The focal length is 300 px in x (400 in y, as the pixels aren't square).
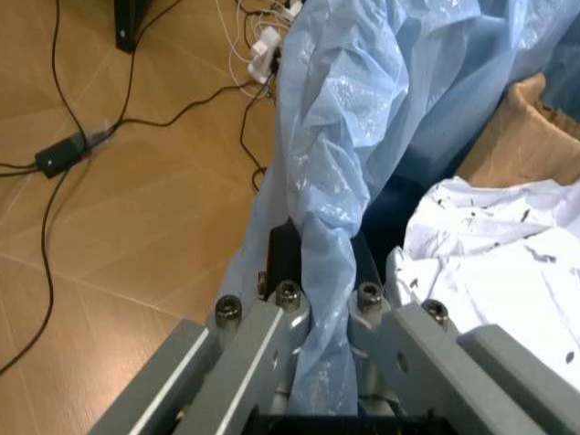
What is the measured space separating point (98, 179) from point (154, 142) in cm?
19.4

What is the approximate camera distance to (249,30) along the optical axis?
139.9 cm

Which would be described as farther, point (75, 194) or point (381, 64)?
point (75, 194)

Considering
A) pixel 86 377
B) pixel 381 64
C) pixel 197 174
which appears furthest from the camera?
pixel 197 174

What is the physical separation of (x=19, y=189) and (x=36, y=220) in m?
0.08

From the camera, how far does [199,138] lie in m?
1.05

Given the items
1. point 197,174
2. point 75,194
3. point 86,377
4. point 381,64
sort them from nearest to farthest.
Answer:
point 381,64
point 86,377
point 75,194
point 197,174

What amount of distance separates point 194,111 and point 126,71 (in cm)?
24.8

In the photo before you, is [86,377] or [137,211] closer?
[86,377]

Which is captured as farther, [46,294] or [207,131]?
[207,131]

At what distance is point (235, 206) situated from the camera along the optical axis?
1.00 metres

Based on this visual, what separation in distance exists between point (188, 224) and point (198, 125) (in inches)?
12.13

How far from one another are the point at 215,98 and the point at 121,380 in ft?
2.60

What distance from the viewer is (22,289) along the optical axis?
2.264 ft

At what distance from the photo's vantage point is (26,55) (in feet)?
2.98

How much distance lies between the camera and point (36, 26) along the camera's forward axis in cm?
96.1

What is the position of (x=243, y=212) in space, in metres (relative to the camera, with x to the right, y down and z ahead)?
(-0.157, -0.013, 1.005)

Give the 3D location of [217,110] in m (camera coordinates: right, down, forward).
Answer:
(-0.276, -0.309, 1.134)

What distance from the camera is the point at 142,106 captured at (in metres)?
1.01

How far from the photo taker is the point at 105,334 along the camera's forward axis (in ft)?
2.37

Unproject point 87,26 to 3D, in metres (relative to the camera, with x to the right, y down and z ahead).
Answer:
(-0.719, -0.507, 1.038)

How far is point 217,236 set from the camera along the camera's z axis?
937 mm

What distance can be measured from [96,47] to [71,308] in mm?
697
